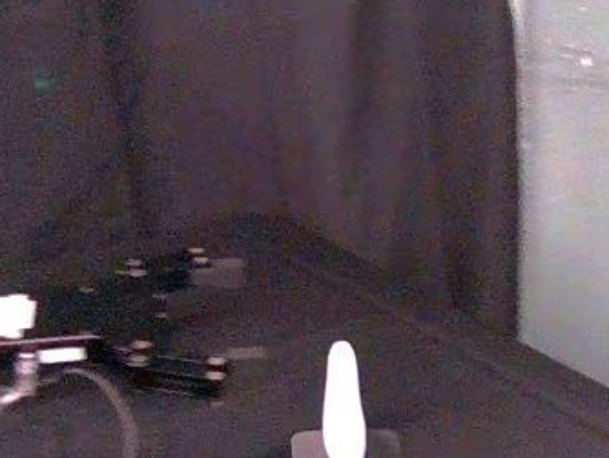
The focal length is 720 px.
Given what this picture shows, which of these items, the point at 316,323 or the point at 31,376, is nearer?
the point at 31,376

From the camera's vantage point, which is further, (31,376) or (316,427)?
(316,427)

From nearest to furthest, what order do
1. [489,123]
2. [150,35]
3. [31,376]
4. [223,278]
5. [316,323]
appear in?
[31,376], [223,278], [316,323], [150,35], [489,123]

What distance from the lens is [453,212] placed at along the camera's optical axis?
95.1cm

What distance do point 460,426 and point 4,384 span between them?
11.55 inches

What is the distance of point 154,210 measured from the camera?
897 mm

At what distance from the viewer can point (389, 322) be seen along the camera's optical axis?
0.64 meters

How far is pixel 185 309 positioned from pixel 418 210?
390 millimetres

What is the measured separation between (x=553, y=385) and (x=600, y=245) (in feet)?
1.28

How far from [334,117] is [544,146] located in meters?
0.27

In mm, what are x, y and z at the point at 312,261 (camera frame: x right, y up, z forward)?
(9, -35, 791)

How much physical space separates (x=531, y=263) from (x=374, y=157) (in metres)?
0.26

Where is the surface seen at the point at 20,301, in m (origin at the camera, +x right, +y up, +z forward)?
(-0.165, -0.042, 0.419)

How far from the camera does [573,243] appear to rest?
0.90 m

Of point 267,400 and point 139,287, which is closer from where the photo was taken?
point 139,287

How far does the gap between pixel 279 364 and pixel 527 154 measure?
501 mm

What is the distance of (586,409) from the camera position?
49.9 cm

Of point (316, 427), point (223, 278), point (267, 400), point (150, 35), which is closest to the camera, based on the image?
point (223, 278)

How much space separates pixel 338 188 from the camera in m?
0.94

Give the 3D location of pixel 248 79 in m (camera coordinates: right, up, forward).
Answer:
(-0.068, 0.184, 0.872)

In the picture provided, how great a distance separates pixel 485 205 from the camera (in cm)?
92.9

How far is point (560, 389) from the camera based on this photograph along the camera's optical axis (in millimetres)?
524

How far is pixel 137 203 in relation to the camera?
88.3 cm
